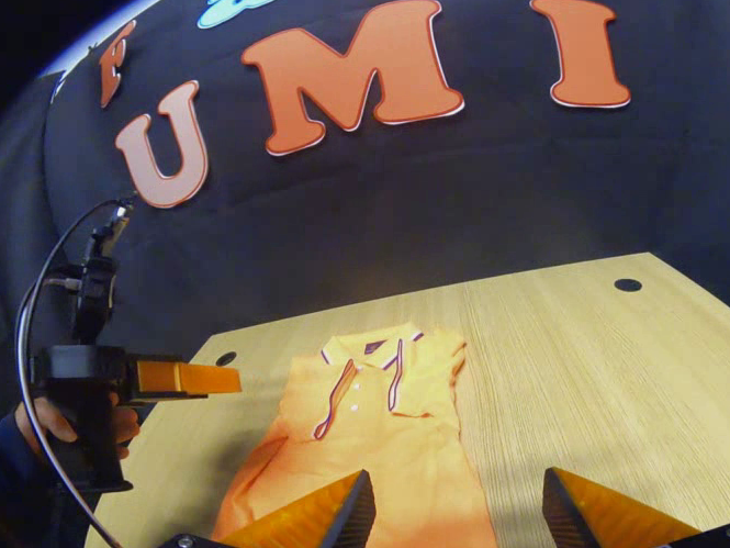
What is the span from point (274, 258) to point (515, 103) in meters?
0.581

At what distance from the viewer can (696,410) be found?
221 millimetres

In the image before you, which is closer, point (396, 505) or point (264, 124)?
point (396, 505)

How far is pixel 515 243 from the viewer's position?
0.650 m

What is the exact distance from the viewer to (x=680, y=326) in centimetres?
35.3

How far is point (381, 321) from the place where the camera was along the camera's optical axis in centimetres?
66.5

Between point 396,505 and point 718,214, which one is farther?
point 718,214

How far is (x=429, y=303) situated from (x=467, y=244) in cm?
15.2

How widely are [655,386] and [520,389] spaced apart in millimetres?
171

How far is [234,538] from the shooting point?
77 mm

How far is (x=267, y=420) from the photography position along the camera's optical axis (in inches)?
18.29

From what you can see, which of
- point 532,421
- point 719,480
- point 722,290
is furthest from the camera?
point 722,290

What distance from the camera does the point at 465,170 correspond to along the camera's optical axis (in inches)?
23.37

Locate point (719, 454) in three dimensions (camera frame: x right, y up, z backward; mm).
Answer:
(326, -181, -158)

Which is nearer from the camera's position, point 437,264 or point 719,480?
point 719,480

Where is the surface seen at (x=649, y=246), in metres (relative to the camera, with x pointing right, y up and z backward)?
(0.600, 0.098, -0.581)

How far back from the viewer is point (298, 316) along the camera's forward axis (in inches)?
31.98

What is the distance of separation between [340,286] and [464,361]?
375 millimetres

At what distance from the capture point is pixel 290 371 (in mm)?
556

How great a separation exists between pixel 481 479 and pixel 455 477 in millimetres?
26

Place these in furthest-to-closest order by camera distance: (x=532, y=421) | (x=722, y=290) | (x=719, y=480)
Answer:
(x=722, y=290)
(x=532, y=421)
(x=719, y=480)

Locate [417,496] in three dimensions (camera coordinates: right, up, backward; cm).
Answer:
(3.9, -23.8, -27.0)

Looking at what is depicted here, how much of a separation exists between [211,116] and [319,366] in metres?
0.593
